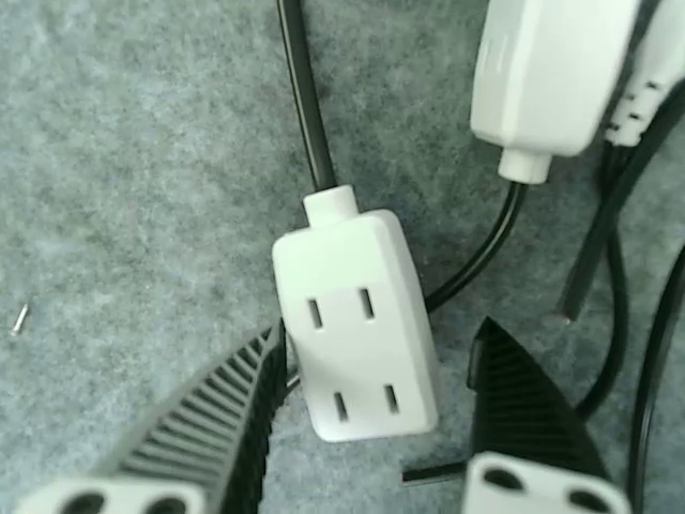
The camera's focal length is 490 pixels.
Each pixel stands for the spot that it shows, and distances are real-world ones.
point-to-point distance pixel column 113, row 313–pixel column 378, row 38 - 3 in
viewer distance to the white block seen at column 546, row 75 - 3 in
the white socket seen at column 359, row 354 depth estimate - 4 in
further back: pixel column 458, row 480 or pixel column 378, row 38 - Pixel column 458, row 480
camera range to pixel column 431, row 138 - 4 in
